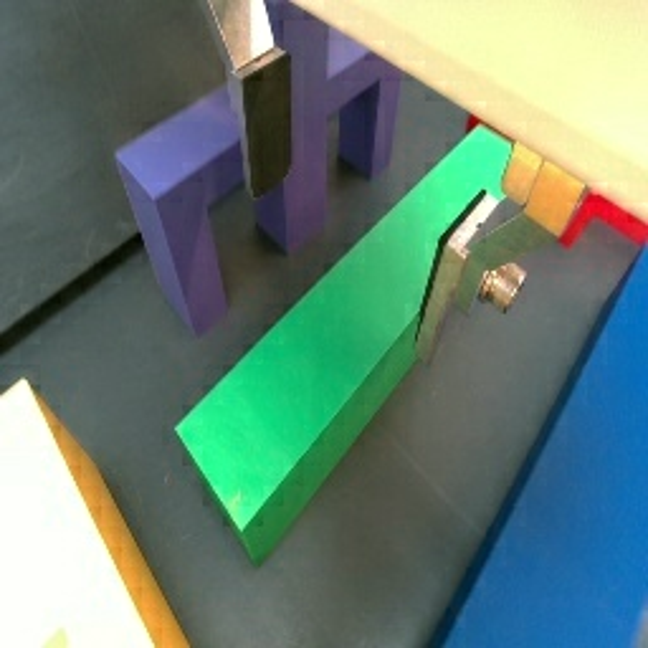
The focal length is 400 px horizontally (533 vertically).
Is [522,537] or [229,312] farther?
[229,312]

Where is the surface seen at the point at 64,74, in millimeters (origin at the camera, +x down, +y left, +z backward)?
(-97, 128, -200)

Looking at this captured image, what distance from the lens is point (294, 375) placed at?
0.478 feet

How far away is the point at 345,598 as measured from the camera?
0.144m

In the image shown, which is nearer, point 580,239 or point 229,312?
point 229,312

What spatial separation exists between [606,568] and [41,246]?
0.823 ft

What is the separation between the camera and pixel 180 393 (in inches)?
7.23

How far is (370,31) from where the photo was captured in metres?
0.061

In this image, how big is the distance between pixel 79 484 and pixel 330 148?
218 millimetres

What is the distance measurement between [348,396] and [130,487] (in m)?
0.096

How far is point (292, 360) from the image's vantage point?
148 millimetres

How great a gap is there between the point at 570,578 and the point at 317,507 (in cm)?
8.7

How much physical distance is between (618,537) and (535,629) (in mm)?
36

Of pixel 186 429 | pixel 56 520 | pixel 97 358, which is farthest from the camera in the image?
pixel 97 358

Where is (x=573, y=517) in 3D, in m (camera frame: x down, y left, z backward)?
(0.044, -0.079, -0.121)

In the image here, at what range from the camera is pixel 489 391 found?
184 mm

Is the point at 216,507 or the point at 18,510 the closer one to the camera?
the point at 18,510

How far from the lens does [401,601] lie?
14.4cm

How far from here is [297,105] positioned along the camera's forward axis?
179 millimetres

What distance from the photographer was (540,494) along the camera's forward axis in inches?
4.90

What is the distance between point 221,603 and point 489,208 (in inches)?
5.24

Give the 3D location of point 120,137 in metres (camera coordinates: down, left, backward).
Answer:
(-0.078, 0.108, -0.216)

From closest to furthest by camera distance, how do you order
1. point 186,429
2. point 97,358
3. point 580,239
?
point 186,429
point 97,358
point 580,239
